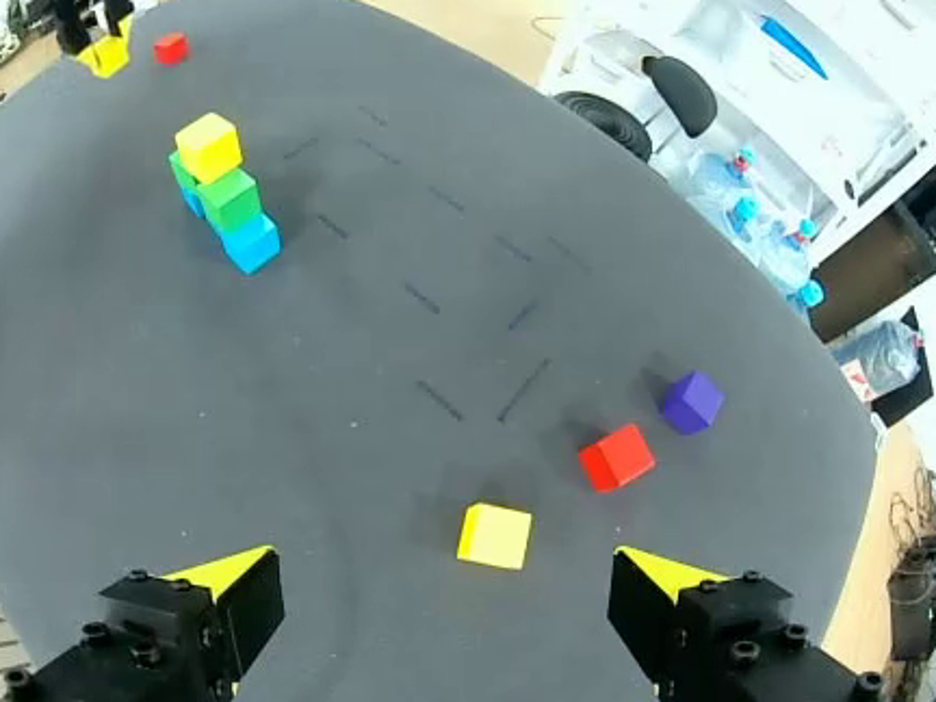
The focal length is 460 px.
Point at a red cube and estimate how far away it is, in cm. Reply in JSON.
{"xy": [618, 458], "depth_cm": 25.9}
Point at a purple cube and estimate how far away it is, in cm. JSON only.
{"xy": [692, 401], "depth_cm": 28.3}
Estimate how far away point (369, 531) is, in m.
0.248
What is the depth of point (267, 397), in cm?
26.1
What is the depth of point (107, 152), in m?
0.297
